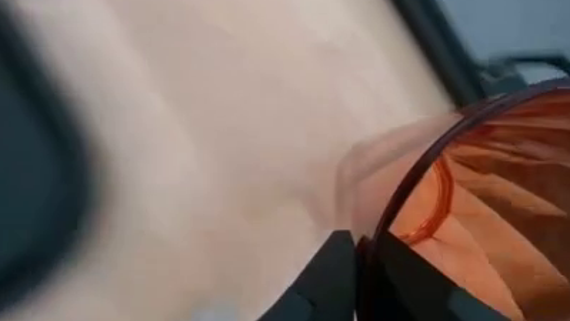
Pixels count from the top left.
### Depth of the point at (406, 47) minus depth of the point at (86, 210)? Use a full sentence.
The camera's distance to the point at (406, 47) is greater than its distance to the point at (86, 210) by 4.5 cm.

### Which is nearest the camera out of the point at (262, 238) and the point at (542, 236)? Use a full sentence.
Of the point at (262, 238) and the point at (542, 236), the camera is closer to the point at (542, 236).

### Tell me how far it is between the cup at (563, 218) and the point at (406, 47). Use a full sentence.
From the cup at (563, 218) to the point at (406, 47) it is 19.3 cm.

